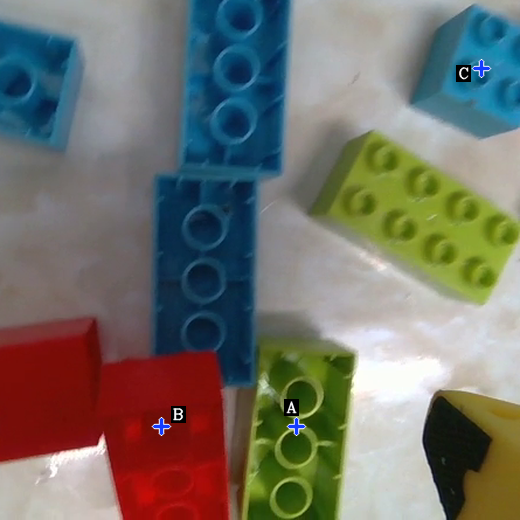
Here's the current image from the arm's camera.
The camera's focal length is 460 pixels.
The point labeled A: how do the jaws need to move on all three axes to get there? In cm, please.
right 2.9, down 4.3 and forward 3.5
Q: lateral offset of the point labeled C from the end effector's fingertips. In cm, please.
right 9.1
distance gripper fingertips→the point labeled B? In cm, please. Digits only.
2.6
